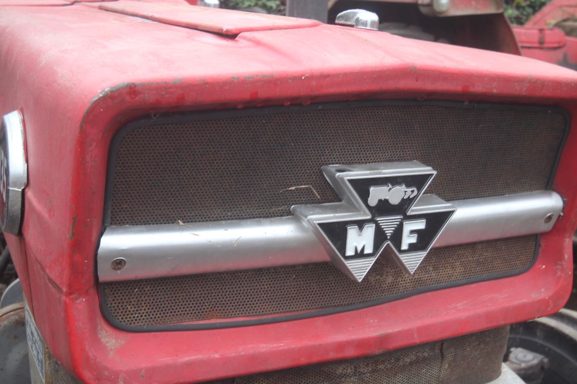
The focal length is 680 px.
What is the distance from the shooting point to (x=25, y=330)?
1.45 metres

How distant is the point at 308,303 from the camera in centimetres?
114

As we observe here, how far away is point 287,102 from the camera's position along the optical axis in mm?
1003

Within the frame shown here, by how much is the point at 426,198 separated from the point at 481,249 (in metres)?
0.26

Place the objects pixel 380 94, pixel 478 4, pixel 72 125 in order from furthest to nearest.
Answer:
pixel 478 4
pixel 380 94
pixel 72 125

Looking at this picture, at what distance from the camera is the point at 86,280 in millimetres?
945

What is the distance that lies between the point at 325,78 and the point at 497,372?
0.80 meters

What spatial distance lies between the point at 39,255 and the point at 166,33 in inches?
18.2

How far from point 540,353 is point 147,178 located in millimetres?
1392

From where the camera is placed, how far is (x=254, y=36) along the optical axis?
3.71ft

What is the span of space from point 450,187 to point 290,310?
1.22 ft

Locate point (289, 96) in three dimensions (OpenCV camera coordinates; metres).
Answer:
(0.00, -0.14, 0.97)

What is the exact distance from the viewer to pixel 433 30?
309 cm

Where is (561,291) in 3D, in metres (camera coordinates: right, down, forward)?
(0.56, 0.20, 1.38)

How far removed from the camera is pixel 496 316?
1297 millimetres

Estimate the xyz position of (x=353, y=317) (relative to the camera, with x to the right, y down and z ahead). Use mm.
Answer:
(112, 217, 1166)

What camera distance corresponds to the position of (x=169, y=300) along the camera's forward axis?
1.03 metres

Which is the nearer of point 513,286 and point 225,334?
point 225,334

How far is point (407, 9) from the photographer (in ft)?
9.94

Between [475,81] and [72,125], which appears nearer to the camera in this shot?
[72,125]

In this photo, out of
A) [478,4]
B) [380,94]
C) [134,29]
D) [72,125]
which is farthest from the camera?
[478,4]

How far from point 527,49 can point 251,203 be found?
359cm
